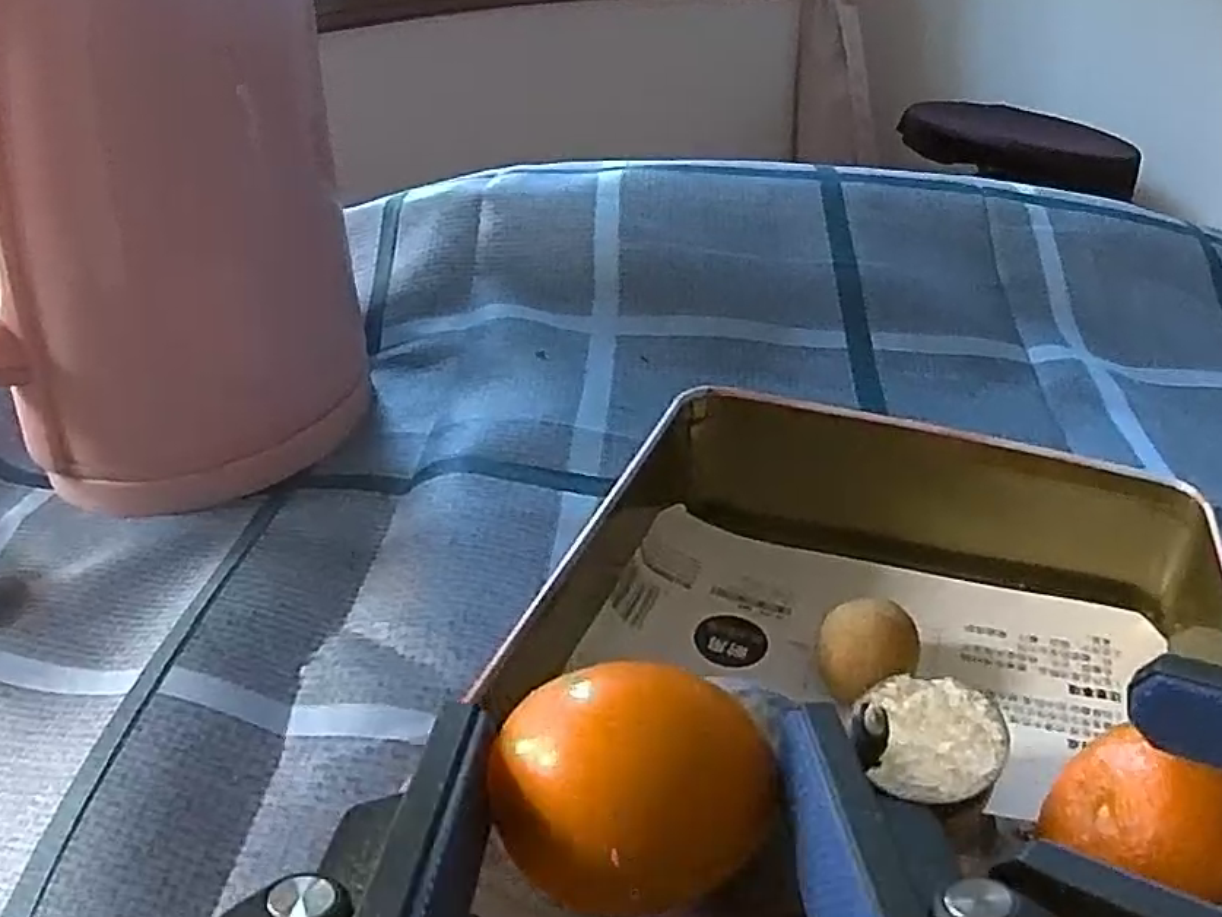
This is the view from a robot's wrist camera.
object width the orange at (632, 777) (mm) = 35
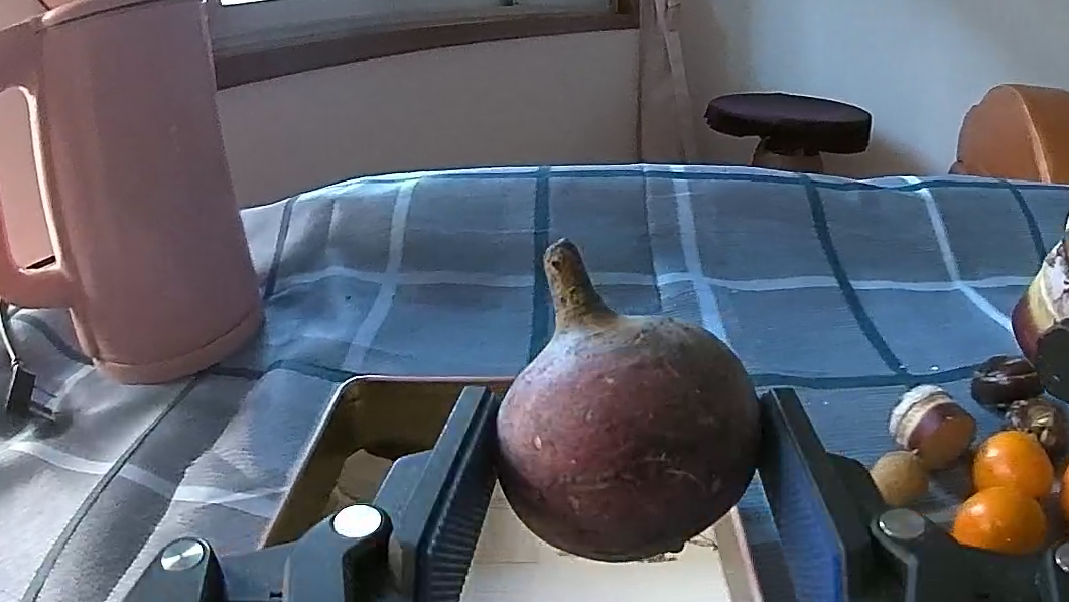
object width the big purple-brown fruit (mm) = 44
